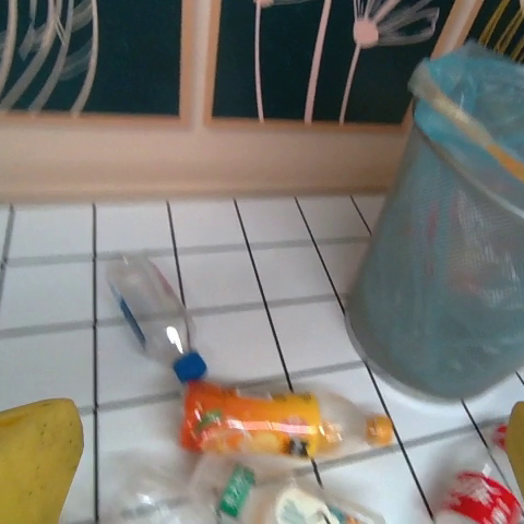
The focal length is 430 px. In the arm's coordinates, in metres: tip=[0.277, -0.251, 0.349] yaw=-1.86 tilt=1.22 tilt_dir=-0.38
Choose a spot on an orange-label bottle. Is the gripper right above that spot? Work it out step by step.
Orange-label bottle: at (255, 421)
Going straight down, the gripper lands: below the image
Offset right in the image ≈ 0.040 m
Offset up in the image ≈ 0.118 m
Image right, in the arm's axes = (cos(yaw), sin(yaw)) = (cos(-1.86), sin(-1.86)) = (-0.285, -0.958)
Image up, in the arm's axes = (-sin(yaw), cos(yaw)) = (0.958, -0.285)
Move = offset right × image right + offset up × image up = 0.040 × (-0.285, -0.958) + 0.118 × (0.958, -0.285) = (0.102, -0.072) m
New position = tip + move = (0.277, -0.251) + (0.102, -0.072) = (0.379, -0.323) m
Distance to move = √(0.102² + (-0.072)²) = 0.125 m
Lined up (within 0.02 m)? 0.125 ≥ 0.02, so no
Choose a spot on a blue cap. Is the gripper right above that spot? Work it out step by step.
Blue cap: at (190, 366)
Going straight down, the gripper lands: below the image
Offset right in the image ≈ -0.025 m
Offset up in the image ≈ 0.179 m
Image right, in the arm's axes = (cos(yaw), sin(yaw)) = (cos(-1.86), sin(-1.86)) = (-0.285, -0.958)
Image up, in the arm's axes = (-sin(yaw), cos(yaw)) = (0.958, -0.285)
Move = offset right × image right + offset up × image up = -0.025 × (-0.285, -0.958) + 0.179 × (0.958, -0.285) = (0.179, -0.027) m
New position = tip + move = (0.277, -0.251) + (0.179, -0.027) = (0.456, -0.278) m
Distance to move = √(0.179² + (-0.027)²) = 0.181 m
Lined up (within 0.02 m)? 0.181 ≥ 0.02, so no
